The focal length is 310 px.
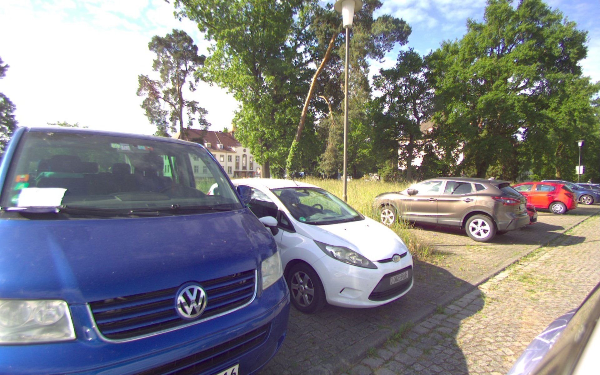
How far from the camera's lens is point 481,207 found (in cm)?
791

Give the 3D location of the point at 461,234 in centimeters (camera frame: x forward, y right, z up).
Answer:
(855, 456, -134)

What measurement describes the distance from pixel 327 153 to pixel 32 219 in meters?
29.4

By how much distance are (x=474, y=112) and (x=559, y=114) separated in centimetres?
899

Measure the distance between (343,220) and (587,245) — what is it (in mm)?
7104

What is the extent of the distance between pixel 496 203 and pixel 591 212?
11751mm

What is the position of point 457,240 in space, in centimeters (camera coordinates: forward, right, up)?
(778, 404, -137)

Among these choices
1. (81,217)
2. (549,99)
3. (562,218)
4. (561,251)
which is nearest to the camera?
(81,217)

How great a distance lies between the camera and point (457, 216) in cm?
825

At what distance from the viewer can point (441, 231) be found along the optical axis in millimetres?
8937

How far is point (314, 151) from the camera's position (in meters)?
36.5

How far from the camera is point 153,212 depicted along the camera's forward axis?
2.07 metres

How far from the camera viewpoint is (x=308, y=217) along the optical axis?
14.0 feet

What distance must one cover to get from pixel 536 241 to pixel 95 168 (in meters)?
9.72

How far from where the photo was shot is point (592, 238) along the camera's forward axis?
26.7ft

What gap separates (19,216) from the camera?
1.75 m

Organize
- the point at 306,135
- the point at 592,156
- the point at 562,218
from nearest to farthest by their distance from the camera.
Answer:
the point at 562,218 → the point at 306,135 → the point at 592,156

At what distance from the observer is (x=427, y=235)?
8359mm

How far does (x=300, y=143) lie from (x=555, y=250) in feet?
93.7

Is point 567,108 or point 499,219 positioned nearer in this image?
point 499,219

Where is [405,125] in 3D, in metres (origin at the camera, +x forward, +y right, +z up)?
(38.08, 13.38, 6.89)

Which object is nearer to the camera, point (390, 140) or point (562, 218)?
point (562, 218)

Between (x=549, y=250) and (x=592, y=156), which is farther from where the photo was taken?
(x=592, y=156)
